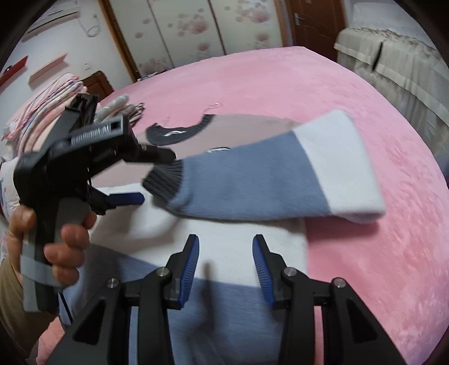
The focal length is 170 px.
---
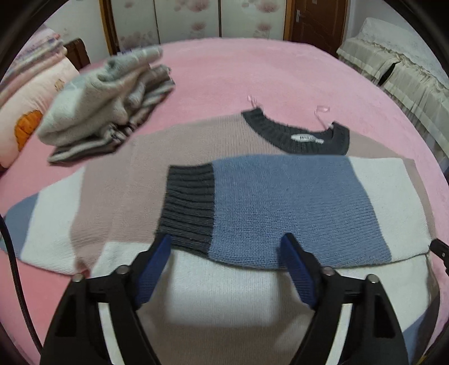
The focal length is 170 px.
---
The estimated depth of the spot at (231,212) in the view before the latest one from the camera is 181 mm.
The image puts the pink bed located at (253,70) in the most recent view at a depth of 378 mm.
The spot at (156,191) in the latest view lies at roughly 171 mm from the camera.
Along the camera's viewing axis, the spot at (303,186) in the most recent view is 148 mm out.
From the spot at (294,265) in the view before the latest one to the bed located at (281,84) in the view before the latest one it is 451 mm.
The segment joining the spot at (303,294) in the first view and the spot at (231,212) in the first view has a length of 126 mm.
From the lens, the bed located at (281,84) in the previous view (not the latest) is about 387 mm away.
